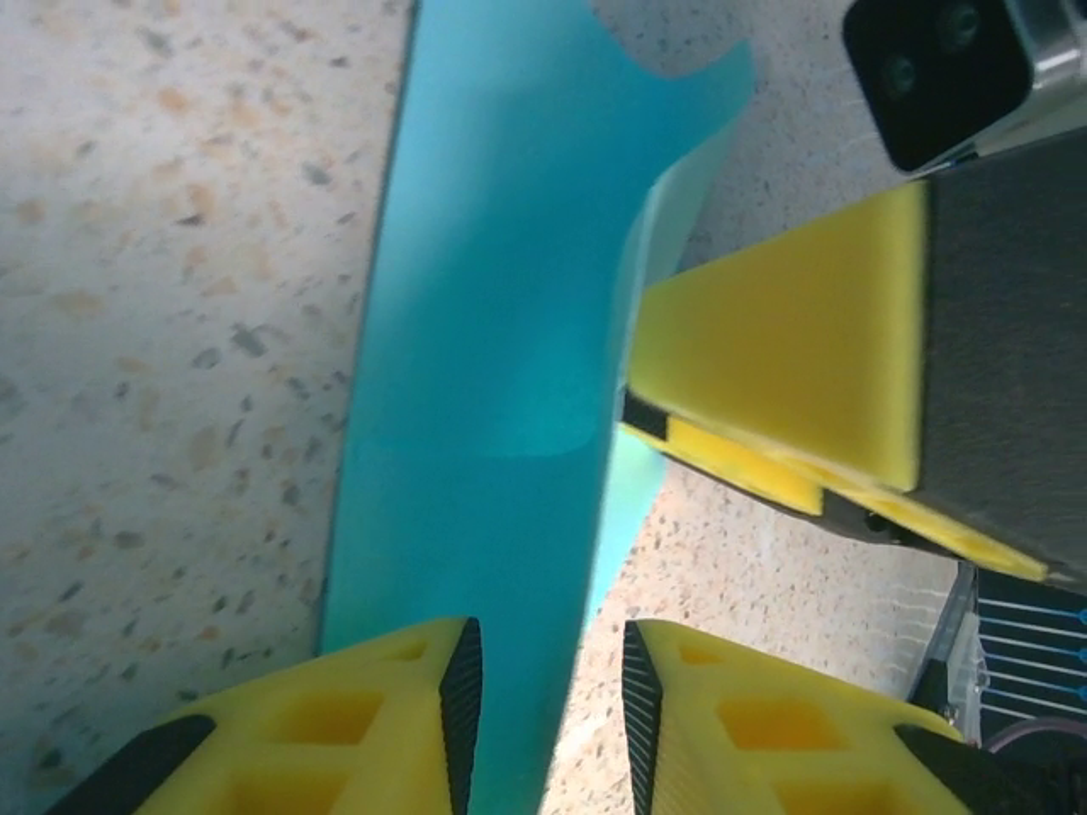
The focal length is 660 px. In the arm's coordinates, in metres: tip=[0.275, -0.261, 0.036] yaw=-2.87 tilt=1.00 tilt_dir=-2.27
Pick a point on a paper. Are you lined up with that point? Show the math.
Paper: at (493, 255)
Spot straight below the gripper: (429, 615)
Gap right in the picture ~ 0.014 m
Gap up in the picture ~ 0.062 m
Picture right, in the arm's axes = (cos(yaw), sin(yaw)) = (cos(-2.87), sin(-2.87)) = (-0.963, -0.268)
Picture up, in the arm's axes = (-sin(yaw), cos(yaw)) = (0.268, -0.963)
Move = gap right * picture right + gap up * picture up = 0.014 * (-0.963, -0.268) + 0.062 * (0.268, -0.963) = (0.003, -0.063) m
Target = tip + move = (0.275, -0.261) + (0.003, -0.063) = (0.278, -0.324) m
Length of the move = sqrt(0.003**2 + (-0.063)**2) = 0.063 m
Lined up (within 0.02 m)? 0.063 >= 0.02, so no
